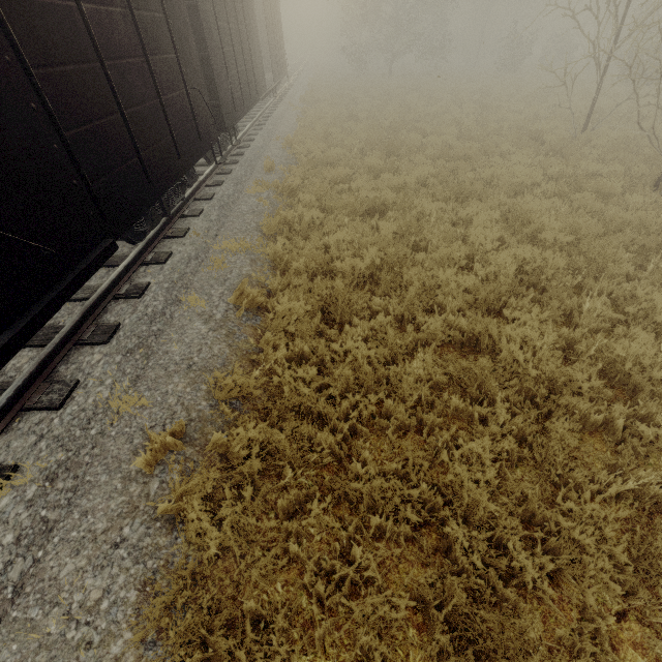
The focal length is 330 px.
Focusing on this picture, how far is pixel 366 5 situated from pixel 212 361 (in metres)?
34.4

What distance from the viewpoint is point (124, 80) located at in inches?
174

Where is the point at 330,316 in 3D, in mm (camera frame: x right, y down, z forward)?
(-9, -256, 5660)

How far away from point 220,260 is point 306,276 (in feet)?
5.10

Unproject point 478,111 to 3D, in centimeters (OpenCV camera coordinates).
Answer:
(715, -1067, 1606)

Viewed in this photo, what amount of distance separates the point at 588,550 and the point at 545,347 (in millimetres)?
2086

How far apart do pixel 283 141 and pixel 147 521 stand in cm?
1401

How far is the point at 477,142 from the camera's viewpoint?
37.9 feet

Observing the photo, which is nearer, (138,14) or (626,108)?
(138,14)

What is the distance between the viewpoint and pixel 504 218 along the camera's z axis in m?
7.35

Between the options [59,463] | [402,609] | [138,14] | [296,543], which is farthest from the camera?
[138,14]

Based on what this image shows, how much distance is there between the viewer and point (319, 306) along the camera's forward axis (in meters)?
5.25

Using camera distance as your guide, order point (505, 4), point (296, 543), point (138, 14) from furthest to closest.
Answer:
point (505, 4) > point (138, 14) > point (296, 543)

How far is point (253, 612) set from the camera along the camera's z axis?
2641 mm

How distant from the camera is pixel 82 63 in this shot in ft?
12.1

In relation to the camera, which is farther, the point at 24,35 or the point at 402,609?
the point at 24,35

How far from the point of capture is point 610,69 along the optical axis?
25.6 metres

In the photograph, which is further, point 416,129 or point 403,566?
point 416,129

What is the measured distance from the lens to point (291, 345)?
189 inches

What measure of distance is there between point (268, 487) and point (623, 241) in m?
7.45

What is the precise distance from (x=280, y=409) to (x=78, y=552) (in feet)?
6.94

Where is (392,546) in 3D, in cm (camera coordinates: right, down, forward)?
(57, 200, 307)

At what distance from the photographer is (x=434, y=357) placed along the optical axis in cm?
415
